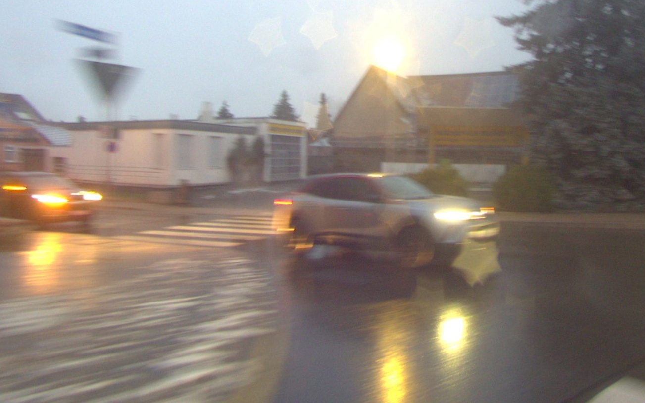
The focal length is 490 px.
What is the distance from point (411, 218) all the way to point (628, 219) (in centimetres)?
834

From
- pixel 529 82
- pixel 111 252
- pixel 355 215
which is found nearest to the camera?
pixel 355 215

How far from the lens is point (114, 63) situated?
792 cm

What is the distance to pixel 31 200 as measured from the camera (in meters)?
12.8

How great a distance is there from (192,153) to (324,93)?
43416 millimetres

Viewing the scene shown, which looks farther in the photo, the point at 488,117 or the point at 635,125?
the point at 488,117

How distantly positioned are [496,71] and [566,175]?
31.7 m

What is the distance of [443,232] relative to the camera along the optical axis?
7.46 meters

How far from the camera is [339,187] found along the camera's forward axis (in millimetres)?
8868

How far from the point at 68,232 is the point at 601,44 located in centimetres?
1744

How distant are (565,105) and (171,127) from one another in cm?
1822

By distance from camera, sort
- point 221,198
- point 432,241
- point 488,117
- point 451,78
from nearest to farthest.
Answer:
point 432,241 < point 221,198 < point 488,117 < point 451,78

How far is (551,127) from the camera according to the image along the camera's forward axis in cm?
1638

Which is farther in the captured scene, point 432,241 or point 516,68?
point 516,68

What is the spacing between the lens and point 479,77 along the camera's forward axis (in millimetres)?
46057

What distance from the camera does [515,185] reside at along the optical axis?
1533cm

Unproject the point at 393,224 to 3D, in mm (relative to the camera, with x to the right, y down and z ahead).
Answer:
(1138, 350, 7933)

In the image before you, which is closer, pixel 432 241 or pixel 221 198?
pixel 432 241

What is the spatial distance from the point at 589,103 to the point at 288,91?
5930 cm

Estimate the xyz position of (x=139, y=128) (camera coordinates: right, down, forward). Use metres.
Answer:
(-9.68, -3.71, 26.08)

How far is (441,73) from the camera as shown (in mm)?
48600

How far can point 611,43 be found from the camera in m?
16.7

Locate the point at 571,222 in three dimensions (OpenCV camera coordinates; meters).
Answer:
(6.63, 0.53, 13.02)
